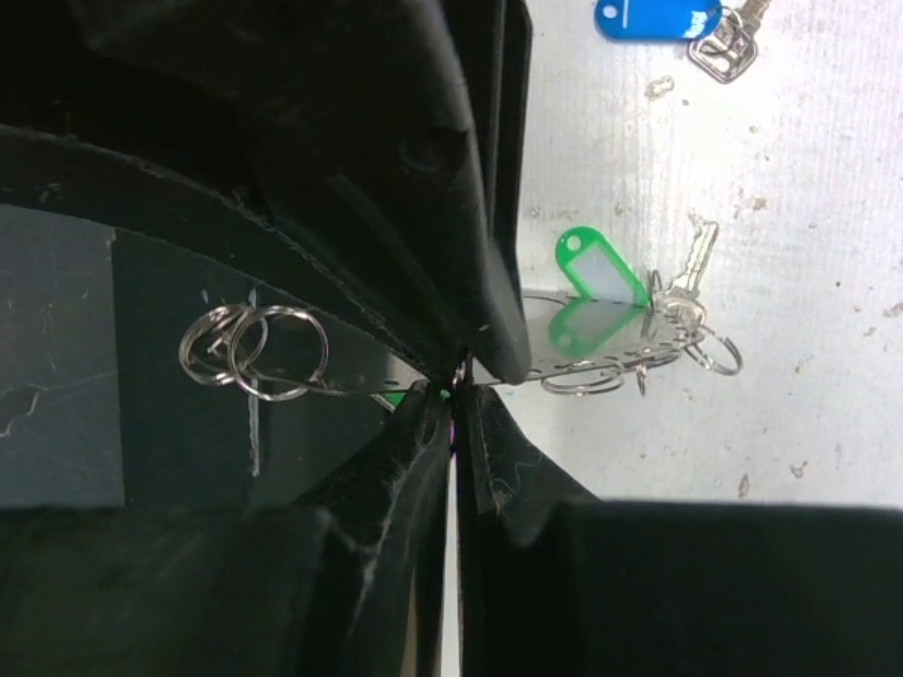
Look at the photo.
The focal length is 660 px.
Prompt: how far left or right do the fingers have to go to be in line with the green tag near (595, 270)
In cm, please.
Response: Right: 5.9 cm.

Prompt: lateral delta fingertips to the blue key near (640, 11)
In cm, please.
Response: Right: 7.4 cm.

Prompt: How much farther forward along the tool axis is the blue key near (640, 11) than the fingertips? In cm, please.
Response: 17.8 cm.

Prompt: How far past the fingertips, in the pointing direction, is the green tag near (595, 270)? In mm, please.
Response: 113 mm.

